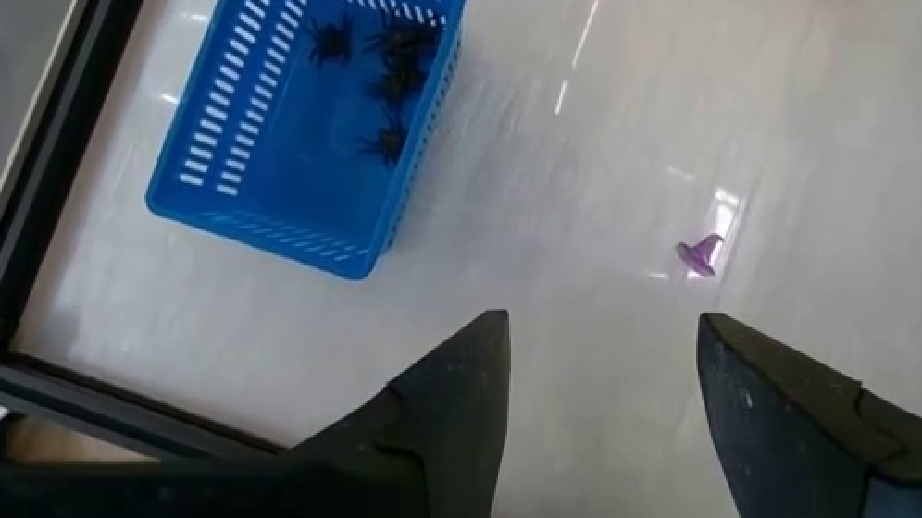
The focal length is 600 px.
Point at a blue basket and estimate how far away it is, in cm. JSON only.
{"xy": [273, 180], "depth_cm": 32.8}
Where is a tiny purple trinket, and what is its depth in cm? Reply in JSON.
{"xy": [697, 254], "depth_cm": 31.9}
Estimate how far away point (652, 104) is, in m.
0.328
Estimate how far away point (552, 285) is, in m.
0.322
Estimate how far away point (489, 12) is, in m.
0.337
